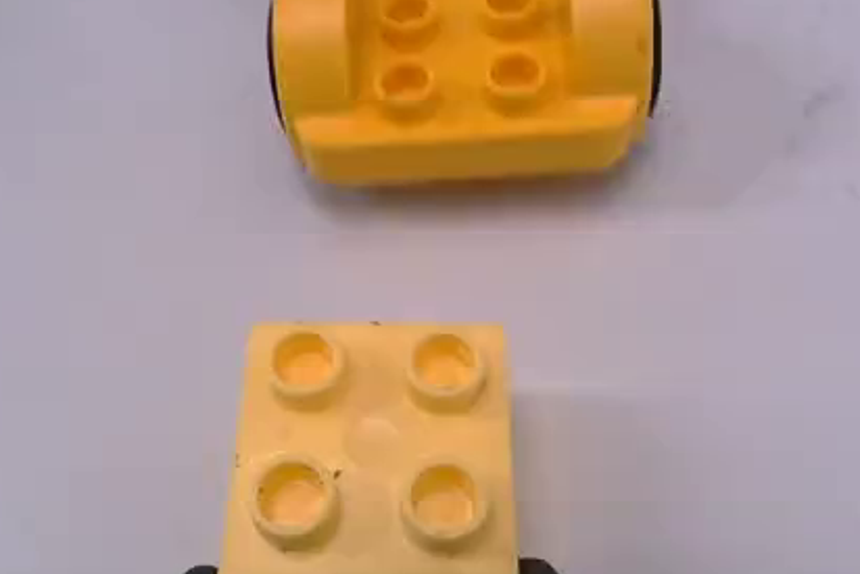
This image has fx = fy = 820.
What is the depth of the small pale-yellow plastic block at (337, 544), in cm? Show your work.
Actual size: about 3.1 cm
Edges: (224, 544), (514, 544)
Size in the image = 514 - 224 = 290 px
Distance from the camera = focal length * actual size / size in the image = 820 * 3.1 / 290 = 8.8 cm
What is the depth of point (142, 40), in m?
0.17
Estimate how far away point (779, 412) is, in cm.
11.3
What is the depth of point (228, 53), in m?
0.17
